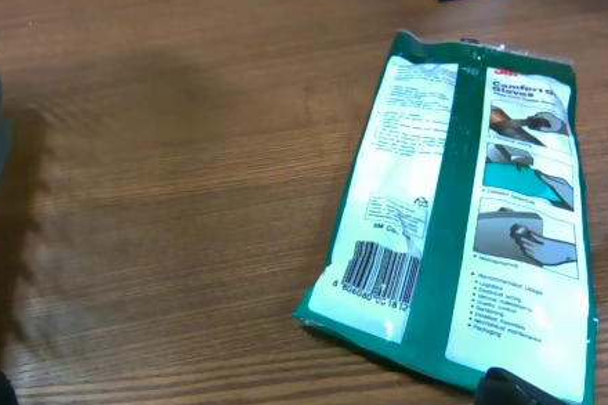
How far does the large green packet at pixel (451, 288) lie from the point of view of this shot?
About 22.7 cm.

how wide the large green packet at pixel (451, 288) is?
That'd be about 13.2 cm.

